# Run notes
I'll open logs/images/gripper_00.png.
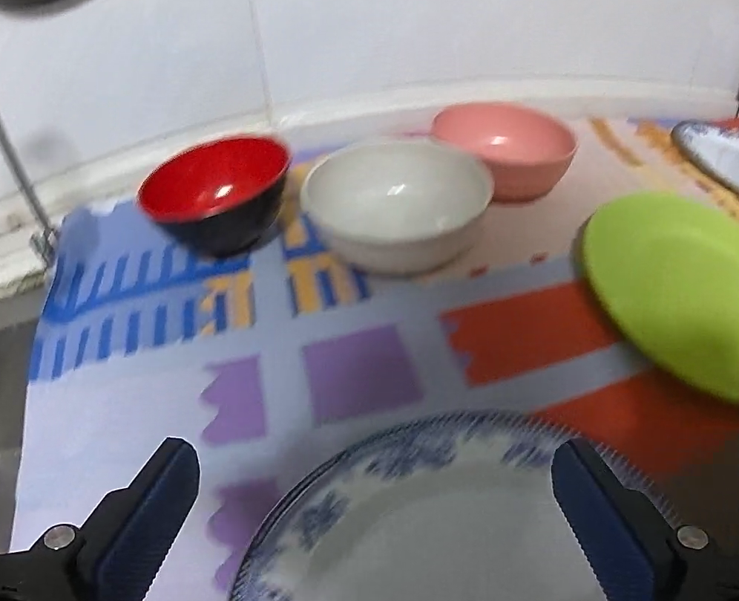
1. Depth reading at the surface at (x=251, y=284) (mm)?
322 mm
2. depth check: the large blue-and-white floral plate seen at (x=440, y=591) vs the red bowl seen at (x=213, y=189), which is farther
the red bowl
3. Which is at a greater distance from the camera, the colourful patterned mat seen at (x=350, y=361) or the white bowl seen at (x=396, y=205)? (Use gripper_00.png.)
the white bowl
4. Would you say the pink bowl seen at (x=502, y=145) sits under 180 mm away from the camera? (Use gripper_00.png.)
nope
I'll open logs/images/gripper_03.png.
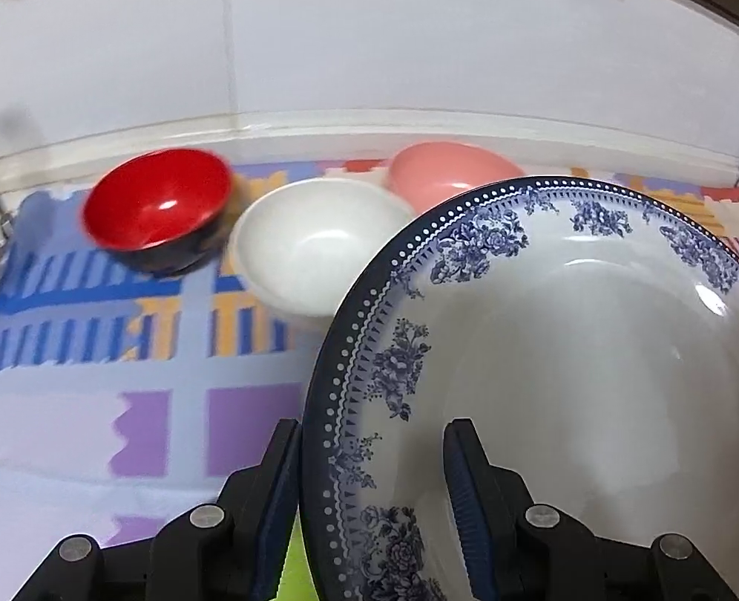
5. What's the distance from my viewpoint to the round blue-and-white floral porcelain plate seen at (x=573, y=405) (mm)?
133 mm
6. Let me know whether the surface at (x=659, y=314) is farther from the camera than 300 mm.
nope
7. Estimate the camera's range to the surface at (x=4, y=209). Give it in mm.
306 mm
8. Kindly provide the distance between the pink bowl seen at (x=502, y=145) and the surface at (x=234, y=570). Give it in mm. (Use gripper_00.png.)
405 mm
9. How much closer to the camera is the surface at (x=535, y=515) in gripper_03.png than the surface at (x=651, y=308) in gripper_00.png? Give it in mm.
196 mm
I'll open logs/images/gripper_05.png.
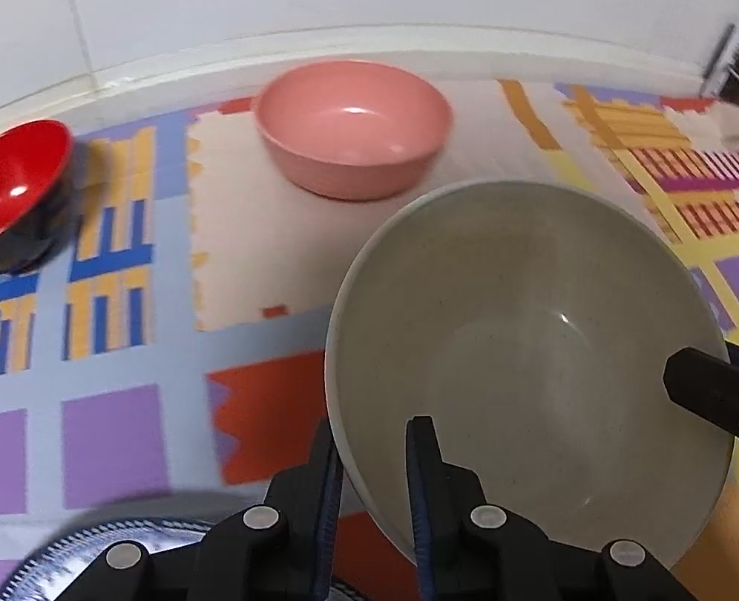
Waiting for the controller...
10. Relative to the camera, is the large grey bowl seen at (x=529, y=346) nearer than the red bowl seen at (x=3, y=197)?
yep
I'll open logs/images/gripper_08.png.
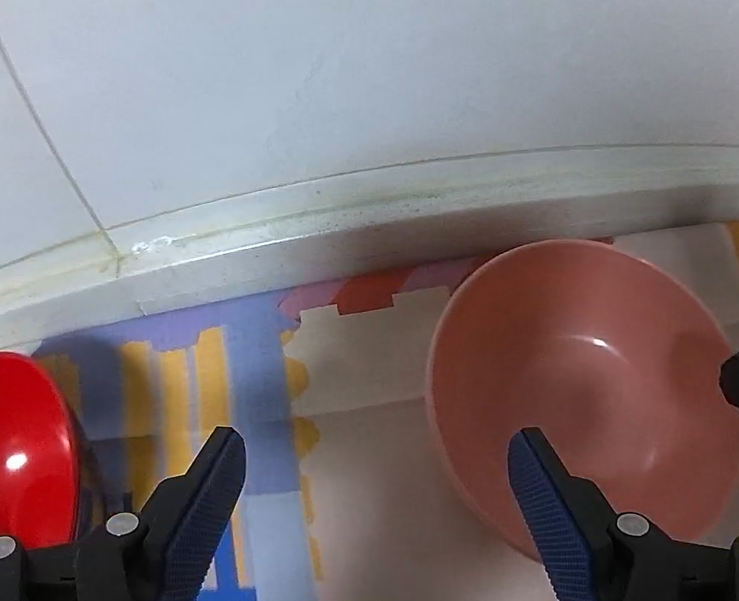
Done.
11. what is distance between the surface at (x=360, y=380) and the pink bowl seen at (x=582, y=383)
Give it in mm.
98 mm
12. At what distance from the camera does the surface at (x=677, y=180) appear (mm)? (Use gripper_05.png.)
364 mm
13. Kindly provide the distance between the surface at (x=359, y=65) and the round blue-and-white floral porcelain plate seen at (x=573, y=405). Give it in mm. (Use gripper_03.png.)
355 mm
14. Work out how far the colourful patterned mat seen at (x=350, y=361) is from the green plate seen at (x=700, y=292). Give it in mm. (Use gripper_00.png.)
267 mm
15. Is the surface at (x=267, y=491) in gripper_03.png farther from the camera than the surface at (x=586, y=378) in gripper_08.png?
nope
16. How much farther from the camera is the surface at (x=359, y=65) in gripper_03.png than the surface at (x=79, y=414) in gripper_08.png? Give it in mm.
183 mm
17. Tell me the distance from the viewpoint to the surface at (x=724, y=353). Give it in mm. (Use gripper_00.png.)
240 mm
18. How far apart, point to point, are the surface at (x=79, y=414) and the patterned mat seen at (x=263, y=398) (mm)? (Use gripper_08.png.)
102 mm
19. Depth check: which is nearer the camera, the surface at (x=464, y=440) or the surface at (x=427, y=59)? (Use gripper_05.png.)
the surface at (x=464, y=440)
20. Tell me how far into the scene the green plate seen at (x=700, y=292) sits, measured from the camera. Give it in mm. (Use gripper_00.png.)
281 mm
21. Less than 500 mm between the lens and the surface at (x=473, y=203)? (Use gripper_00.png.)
yep
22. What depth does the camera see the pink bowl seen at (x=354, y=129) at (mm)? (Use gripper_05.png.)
317 mm
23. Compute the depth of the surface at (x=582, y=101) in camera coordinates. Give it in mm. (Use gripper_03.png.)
431 mm
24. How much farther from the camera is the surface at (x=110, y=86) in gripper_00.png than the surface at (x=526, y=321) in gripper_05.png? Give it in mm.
176 mm
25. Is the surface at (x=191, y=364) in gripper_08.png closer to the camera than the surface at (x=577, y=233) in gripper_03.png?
nope
